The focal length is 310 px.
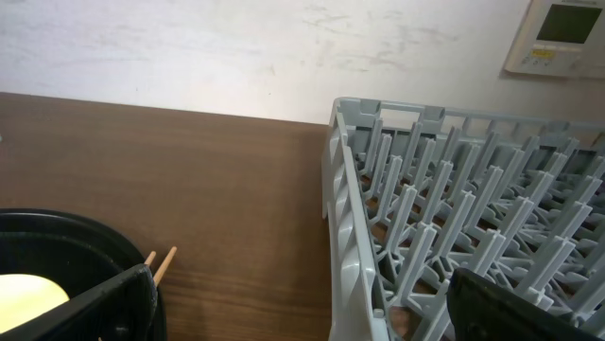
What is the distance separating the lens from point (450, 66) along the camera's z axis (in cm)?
55.0

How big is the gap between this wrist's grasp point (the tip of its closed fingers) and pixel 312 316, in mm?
192

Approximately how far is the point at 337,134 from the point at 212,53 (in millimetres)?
332

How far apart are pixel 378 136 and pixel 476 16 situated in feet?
0.890

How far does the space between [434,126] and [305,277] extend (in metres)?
0.307

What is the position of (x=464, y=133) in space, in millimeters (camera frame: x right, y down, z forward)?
(247, -54, 458)

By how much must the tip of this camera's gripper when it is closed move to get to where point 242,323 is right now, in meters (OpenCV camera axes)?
(-0.047, 0.092, 0.158)

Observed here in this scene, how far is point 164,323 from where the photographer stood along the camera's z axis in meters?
0.233

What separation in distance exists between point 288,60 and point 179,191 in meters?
0.311

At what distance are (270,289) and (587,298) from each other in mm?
280

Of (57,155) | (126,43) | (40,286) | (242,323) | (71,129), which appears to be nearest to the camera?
(40,286)

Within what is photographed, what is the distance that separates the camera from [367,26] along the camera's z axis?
20.56 inches

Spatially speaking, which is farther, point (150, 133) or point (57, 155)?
point (150, 133)

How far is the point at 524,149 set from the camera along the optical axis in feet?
1.408

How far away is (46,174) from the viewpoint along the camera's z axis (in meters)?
0.401

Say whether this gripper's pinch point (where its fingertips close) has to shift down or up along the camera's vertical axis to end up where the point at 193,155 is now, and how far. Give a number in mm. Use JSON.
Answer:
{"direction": "up", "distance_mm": 56}

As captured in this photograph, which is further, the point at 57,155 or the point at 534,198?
the point at 57,155

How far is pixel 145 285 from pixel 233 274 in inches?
8.46

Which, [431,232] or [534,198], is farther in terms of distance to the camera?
[534,198]

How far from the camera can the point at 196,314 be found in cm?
25.6

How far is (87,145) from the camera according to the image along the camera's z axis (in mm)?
474

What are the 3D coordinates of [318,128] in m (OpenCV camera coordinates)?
(0.036, -0.081, 0.604)

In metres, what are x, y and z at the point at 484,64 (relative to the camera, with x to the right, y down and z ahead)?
(0.331, -0.187, 0.546)

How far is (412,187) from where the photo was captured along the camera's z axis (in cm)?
27.9

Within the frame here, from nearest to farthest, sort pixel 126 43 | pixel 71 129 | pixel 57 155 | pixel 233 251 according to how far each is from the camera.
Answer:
pixel 233 251, pixel 57 155, pixel 71 129, pixel 126 43

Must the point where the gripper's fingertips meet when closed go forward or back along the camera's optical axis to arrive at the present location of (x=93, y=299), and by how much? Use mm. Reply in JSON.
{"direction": "back", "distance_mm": 26}

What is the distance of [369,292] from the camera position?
164 millimetres
